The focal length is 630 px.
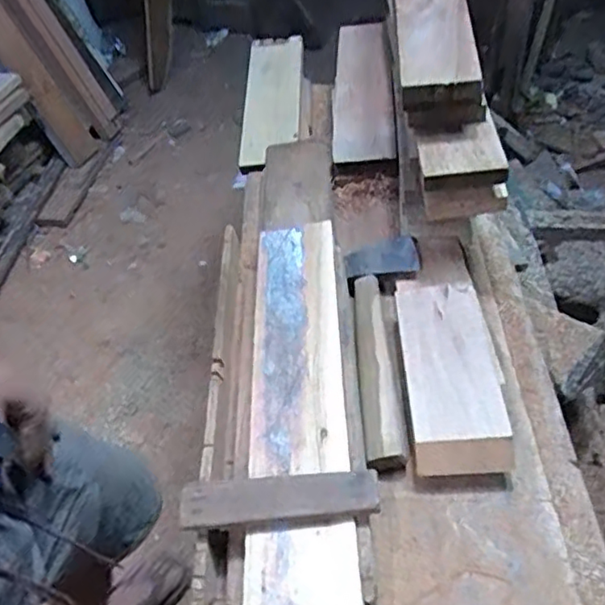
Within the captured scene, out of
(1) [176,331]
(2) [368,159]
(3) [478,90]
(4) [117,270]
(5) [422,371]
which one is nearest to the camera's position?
(5) [422,371]

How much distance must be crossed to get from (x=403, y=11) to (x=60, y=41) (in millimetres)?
1752

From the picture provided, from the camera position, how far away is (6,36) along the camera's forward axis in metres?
2.114

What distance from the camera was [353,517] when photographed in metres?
0.595

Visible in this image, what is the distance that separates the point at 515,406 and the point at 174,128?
2.164 metres

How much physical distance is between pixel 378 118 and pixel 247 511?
0.778 meters

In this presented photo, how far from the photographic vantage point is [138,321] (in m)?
1.839

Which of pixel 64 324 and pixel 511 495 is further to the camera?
pixel 64 324

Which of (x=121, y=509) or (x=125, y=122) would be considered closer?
(x=121, y=509)

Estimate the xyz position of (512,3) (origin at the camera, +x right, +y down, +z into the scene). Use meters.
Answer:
(0.649, -0.923, 1.942)

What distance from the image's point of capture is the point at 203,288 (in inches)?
72.31

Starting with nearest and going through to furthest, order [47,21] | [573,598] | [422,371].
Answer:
[573,598]
[422,371]
[47,21]

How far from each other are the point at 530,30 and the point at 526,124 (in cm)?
32.6

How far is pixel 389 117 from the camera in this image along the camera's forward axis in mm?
1115

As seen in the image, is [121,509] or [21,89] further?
[21,89]

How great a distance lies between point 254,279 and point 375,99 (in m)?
0.509

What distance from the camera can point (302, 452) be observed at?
26.01 inches

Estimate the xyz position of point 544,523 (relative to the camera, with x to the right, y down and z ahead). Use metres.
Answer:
(0.259, 0.236, 0.675)

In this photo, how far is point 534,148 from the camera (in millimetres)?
2111

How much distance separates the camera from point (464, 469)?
27.84 inches

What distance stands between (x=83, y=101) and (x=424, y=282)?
6.391ft

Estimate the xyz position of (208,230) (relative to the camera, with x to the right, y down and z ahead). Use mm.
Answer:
(-299, -227, 1998)

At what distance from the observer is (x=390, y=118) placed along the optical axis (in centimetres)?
111.5
